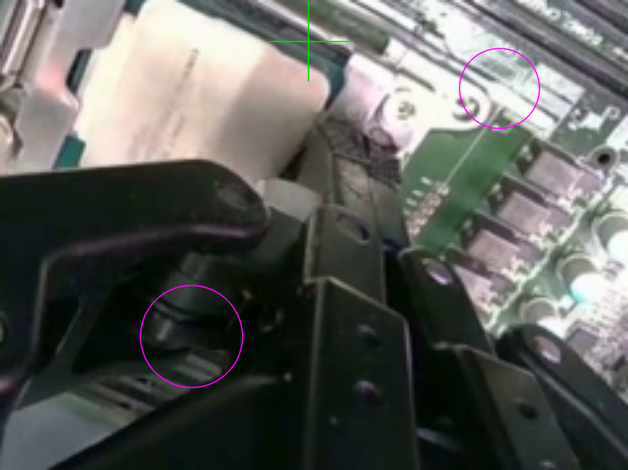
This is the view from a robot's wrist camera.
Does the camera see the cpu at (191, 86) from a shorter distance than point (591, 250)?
Yep.
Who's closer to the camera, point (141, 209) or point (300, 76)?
Point (141, 209).
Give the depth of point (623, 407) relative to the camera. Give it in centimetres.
Approx. 11.3 centimeters.
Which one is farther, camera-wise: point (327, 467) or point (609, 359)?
Point (609, 359).
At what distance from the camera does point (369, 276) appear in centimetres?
Approx. 11.2 centimeters.
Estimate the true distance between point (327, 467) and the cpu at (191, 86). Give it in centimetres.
Approx. 9.6 centimeters.
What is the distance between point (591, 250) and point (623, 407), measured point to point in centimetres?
Approx. 7.1 centimeters.
